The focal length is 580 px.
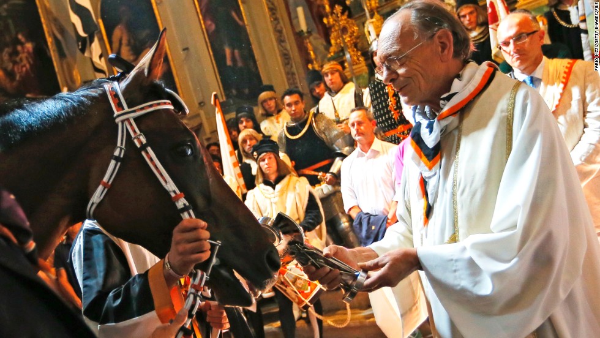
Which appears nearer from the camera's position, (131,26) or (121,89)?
(121,89)

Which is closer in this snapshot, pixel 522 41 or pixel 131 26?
pixel 522 41

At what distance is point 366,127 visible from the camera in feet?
20.2

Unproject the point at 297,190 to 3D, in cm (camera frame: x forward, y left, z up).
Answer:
(668, 2, -25)

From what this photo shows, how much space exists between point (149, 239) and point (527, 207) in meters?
1.18

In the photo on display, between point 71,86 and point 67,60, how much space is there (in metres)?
0.47

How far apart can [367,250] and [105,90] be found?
1.22 meters

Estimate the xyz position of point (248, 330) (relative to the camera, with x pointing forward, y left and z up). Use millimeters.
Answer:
(2934, 260, -821)

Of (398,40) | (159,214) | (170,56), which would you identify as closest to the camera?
(159,214)

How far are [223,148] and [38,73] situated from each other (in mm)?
3960

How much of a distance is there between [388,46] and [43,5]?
31.6 feet

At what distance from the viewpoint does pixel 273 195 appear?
22.3 feet

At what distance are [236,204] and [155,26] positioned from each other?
8.92 metres

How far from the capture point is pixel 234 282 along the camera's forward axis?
6.04 feet

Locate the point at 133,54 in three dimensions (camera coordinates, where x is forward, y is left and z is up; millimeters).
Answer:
(10164, 2932, 2025)

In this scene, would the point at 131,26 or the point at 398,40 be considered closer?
the point at 398,40

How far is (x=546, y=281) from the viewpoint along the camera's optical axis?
179 centimetres

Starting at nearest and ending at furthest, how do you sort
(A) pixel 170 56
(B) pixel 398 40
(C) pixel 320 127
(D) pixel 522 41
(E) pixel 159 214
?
(E) pixel 159 214 < (B) pixel 398 40 < (D) pixel 522 41 < (C) pixel 320 127 < (A) pixel 170 56

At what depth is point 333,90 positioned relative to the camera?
8305 millimetres

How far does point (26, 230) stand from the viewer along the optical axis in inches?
41.3

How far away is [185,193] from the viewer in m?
1.77

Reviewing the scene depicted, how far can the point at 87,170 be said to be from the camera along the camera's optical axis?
171 centimetres

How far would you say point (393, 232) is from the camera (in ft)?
8.21
